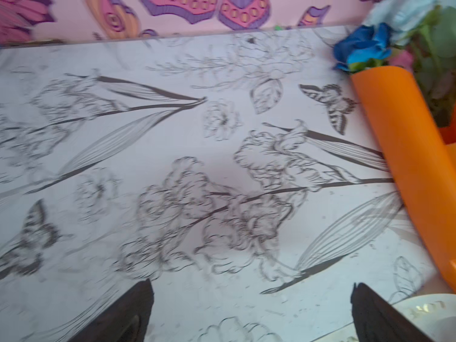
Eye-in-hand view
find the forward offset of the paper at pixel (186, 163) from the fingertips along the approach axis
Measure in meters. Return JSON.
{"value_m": 0.182}
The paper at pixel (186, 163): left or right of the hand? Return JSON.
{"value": "left"}
